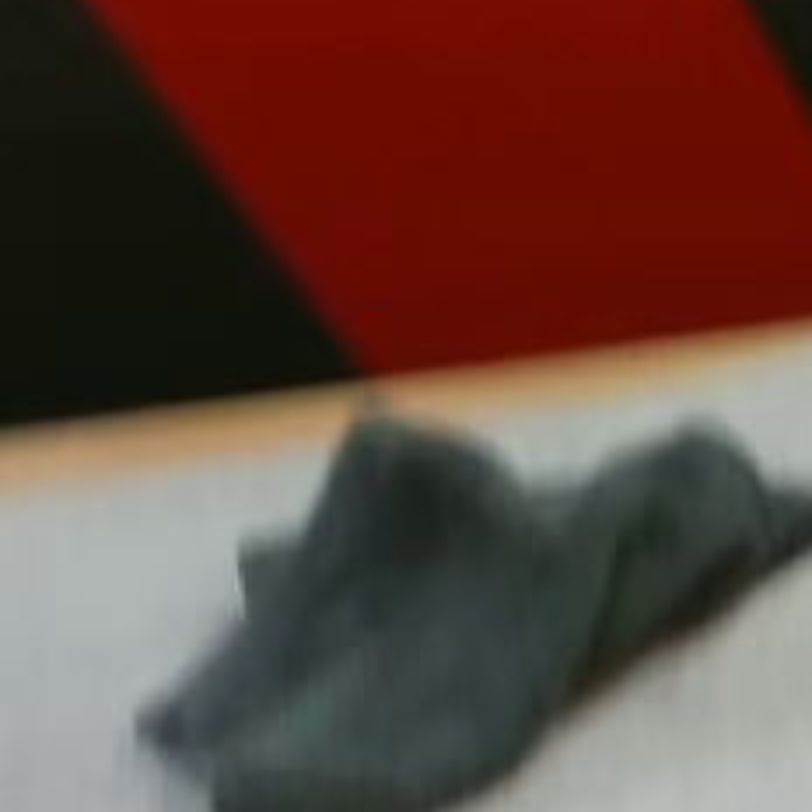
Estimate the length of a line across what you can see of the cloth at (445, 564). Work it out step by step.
Actual size ≈ 10.7 cm
Endpoints: (350, 435), (556, 714)
Size in the image = √((556 - 350)² + (714 - 435)²) = 347 px
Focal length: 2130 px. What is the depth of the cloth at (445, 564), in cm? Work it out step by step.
Distance from the camera = focal length × actual size / size in the image = 2130 × 10.7 / 347 = 65.7 cm
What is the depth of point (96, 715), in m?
0.72
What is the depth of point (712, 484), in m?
0.70
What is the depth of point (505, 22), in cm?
97.2
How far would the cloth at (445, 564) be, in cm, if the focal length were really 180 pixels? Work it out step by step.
Distance from the camera = focal length × actual size / size in the image = 180 × 10.7 / 347 = 5.6 cm
